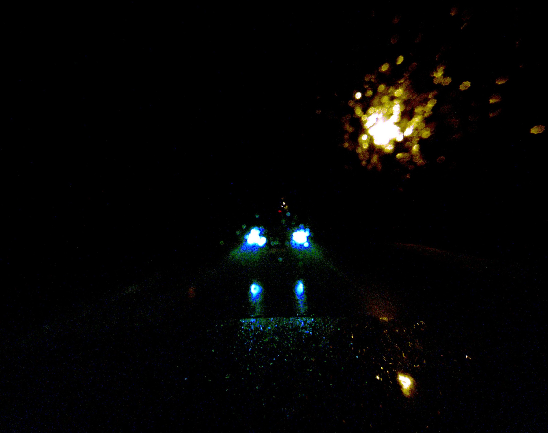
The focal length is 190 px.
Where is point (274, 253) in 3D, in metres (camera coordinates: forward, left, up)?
(5.63, 0.02, -1.03)

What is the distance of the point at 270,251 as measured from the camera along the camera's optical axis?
5765 millimetres

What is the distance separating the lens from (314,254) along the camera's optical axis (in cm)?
796

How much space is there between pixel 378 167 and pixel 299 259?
502 inches

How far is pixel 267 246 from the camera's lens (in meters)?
5.69

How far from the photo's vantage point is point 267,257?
5.82 metres

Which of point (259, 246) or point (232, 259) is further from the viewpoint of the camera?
point (232, 259)

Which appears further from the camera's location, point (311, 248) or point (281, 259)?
point (311, 248)

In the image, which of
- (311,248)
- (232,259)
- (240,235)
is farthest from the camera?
(240,235)

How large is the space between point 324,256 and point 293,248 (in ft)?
7.54

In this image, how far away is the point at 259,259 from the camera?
5.72 m

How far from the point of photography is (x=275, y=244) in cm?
569

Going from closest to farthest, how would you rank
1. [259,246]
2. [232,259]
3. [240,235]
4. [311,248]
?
[259,246] < [232,259] < [311,248] < [240,235]

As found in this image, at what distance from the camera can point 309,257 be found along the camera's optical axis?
7.49 metres

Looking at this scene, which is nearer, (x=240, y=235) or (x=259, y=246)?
(x=259, y=246)

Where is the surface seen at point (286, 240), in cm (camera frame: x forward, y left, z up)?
(585, -34, -66)

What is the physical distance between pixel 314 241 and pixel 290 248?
640 cm

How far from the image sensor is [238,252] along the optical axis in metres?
8.97

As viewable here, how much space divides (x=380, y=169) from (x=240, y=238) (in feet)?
38.5

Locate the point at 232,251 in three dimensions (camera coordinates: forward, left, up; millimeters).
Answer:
(8962, 2003, -1517)

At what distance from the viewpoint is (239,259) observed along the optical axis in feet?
24.3

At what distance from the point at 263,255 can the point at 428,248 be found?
7.95m

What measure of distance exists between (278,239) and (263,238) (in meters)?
0.44
